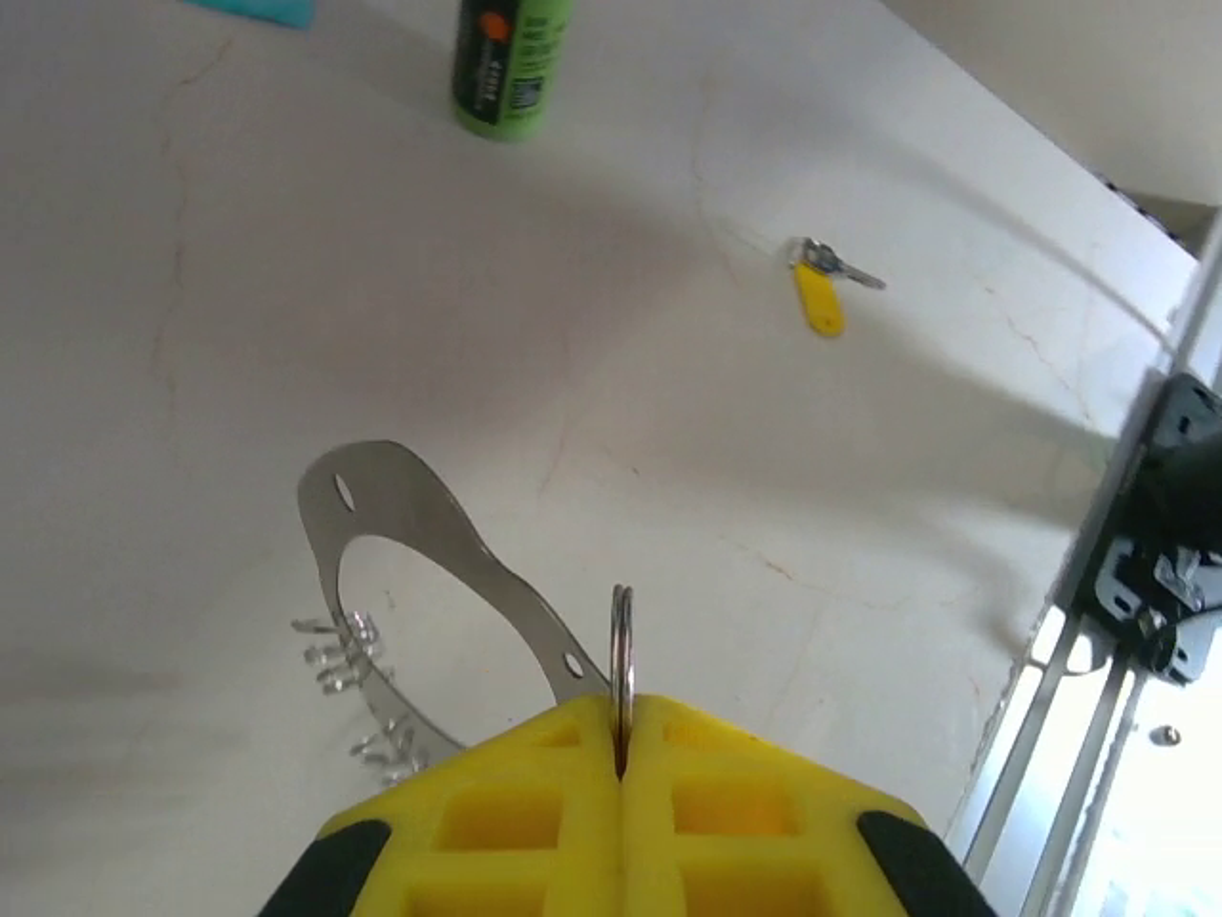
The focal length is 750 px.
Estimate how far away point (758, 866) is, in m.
0.059
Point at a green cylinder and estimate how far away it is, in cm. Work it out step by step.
Position in the image: (506, 52)
Edges: (456, 60), (554, 72)
Apparent size = √((554 − 456)² + (72 − 60)²) = 99 px
Real size ≈ 4.7 cm
Depth = focal length × real size / apparent size = 750 × 4.7 / 99 = 35.6 cm
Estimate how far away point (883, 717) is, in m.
0.318
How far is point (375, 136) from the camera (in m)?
0.367
